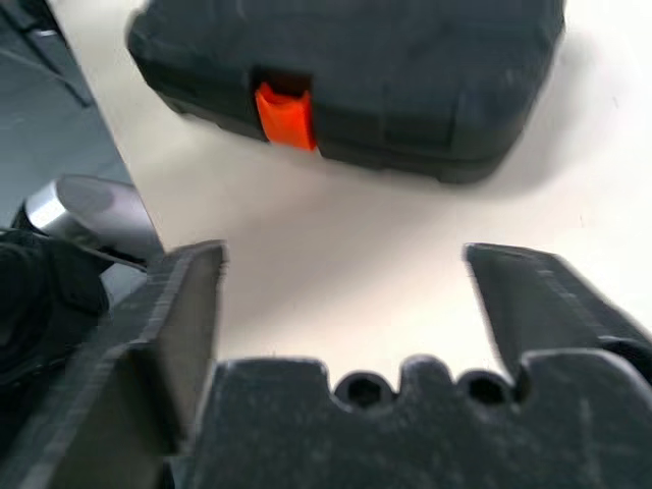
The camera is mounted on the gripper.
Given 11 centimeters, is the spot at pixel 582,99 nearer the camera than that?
no

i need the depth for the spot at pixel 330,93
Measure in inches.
7.9 inches

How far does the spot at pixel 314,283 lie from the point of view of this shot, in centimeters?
21.8 centimeters

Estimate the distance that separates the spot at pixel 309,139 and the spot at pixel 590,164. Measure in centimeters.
14.6 centimeters

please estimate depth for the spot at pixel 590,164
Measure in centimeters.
20.5 centimeters

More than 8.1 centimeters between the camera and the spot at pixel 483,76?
yes

